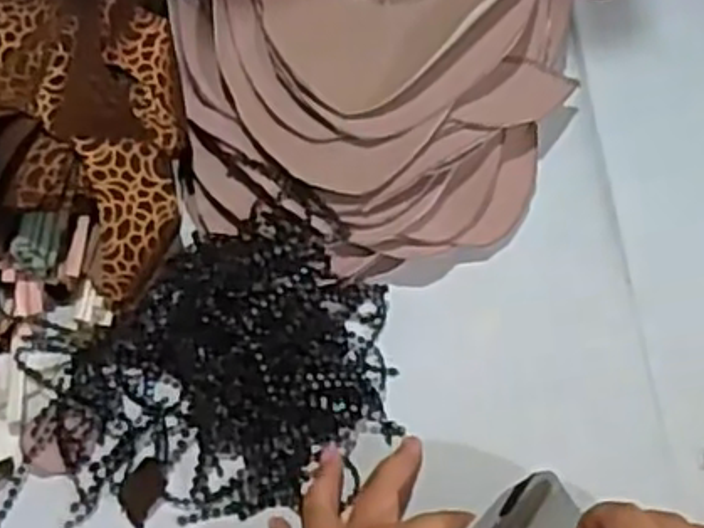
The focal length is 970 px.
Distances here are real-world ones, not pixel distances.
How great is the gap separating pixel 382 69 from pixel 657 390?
22.5 centimetres

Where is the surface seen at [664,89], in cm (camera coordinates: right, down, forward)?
(19.0, -10.6, 58.5)

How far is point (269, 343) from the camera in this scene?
0.483 meters

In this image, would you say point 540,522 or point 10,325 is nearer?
point 540,522

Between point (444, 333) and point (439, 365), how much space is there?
18 mm

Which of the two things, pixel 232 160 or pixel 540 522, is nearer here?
pixel 540 522

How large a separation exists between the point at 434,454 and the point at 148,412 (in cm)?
14.8

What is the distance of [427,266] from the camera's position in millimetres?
526

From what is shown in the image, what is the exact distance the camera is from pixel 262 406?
0.483 meters

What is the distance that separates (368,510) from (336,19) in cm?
27.6

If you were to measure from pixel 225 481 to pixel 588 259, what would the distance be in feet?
0.749

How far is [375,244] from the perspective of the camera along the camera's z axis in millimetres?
520

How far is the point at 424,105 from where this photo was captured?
20.56 inches

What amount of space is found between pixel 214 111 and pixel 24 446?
0.685 feet

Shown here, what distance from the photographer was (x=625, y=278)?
527 millimetres

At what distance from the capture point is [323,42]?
1.797 feet

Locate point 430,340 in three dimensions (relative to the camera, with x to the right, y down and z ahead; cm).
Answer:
(4.2, 4.1, 51.8)

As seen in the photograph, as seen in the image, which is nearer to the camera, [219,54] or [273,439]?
[273,439]

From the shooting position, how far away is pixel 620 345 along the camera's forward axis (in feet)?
1.669

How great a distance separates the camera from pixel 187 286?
1.712 feet

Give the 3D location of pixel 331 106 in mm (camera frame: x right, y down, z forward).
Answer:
(-11, -86, 529)
